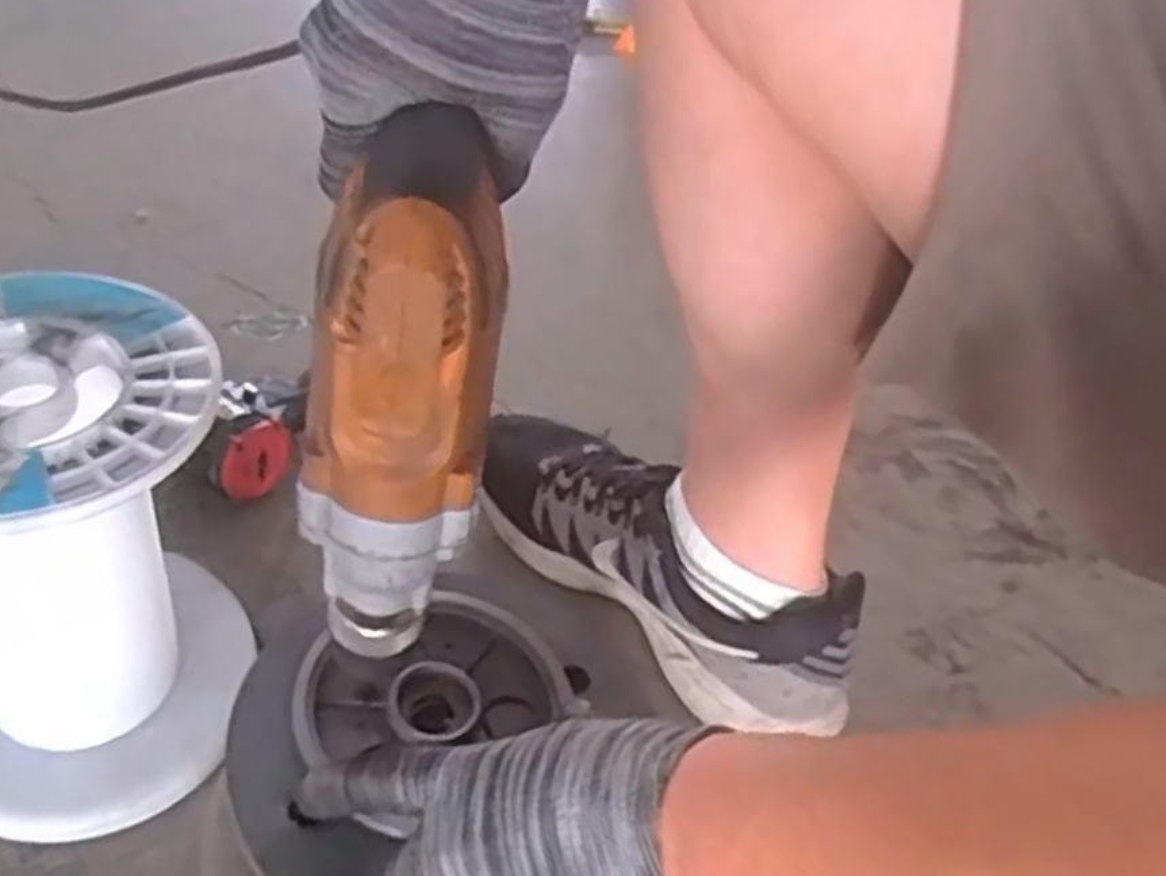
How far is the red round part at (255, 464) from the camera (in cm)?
72.1
